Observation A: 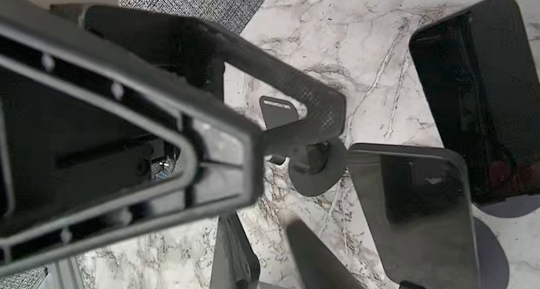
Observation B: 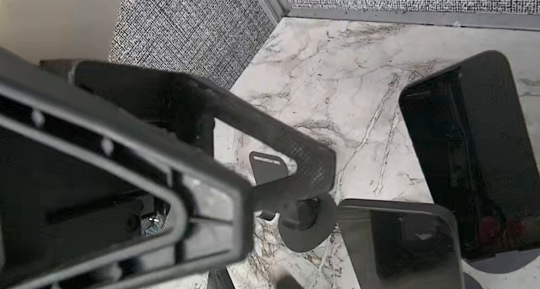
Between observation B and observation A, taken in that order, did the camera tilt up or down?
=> Down.
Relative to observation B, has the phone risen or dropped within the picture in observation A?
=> Risen.
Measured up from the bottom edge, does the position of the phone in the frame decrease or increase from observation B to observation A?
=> Increase.
